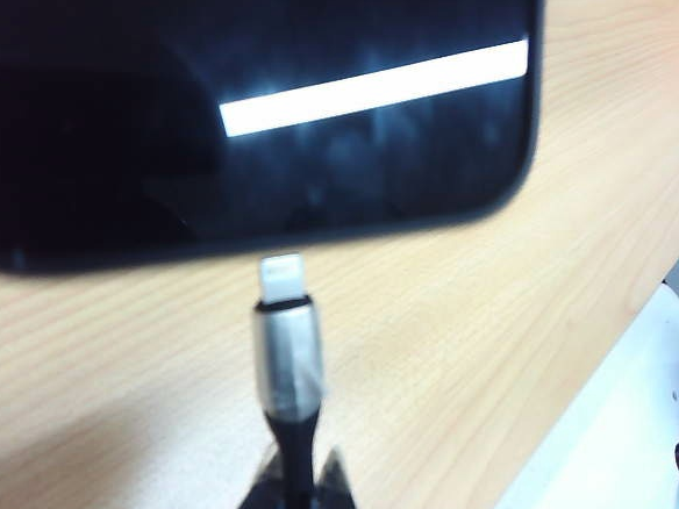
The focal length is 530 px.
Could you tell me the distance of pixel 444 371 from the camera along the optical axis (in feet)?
0.68

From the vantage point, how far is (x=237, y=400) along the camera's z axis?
15.4cm

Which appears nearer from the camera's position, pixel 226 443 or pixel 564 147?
pixel 226 443

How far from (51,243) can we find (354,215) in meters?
0.10

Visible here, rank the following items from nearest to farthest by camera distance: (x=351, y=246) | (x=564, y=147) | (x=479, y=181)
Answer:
(x=351, y=246)
(x=479, y=181)
(x=564, y=147)

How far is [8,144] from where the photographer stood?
0.13 meters

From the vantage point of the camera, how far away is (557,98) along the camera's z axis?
0.32 m

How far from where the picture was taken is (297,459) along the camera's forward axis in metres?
0.09

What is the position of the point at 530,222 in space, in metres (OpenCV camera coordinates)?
(0.099, -0.017, 0.271)

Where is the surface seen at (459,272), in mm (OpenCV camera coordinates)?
(52, 8, 228)

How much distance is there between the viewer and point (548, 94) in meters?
0.32

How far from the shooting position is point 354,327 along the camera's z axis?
0.19 metres

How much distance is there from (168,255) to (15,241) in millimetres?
36

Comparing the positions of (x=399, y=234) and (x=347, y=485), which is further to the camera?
(x=399, y=234)

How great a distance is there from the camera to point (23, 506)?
0.12 meters

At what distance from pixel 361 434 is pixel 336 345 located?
0.03 metres

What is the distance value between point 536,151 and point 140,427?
0.804ft

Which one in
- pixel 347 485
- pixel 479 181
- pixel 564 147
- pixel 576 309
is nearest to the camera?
pixel 347 485

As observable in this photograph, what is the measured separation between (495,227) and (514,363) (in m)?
0.06

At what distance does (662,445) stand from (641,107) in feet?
0.82

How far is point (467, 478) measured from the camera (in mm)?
201

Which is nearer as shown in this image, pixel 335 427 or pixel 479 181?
pixel 335 427

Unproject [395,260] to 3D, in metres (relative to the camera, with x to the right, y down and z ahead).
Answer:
(0.022, 0.003, 0.206)
